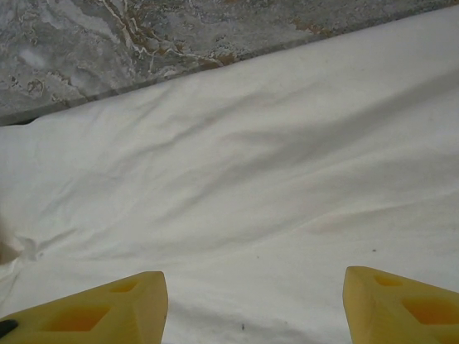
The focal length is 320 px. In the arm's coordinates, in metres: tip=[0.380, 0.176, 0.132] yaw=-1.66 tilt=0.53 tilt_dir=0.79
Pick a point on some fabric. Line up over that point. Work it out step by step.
Fabric: at (256, 177)
Going straight down, the gripper lands at: (331, 198)
Offset right in the image: about -0.048 m
Offset up in the image: about 0.011 m
Image right, in the arm's axes = (cos(yaw), sin(yaw)) = (cos(-1.66), sin(-1.66)) = (-0.089, -0.996)
Image up, in the arm's axes = (-sin(yaw), cos(yaw)) = (0.996, -0.089)
Move = offset right * image right + offset up * image up = -0.048 * (-0.089, -0.996) + 0.011 * (0.996, -0.089) = (0.015, 0.047) m
New position = tip + move = (0.380, 0.176) + (0.015, 0.047) = (0.395, 0.223) m
Distance to move = sqrt(0.015^2 + 0.047^2) = 0.049 m
Already lined up (within 0.02 m)? 0.049 >= 0.02, so no
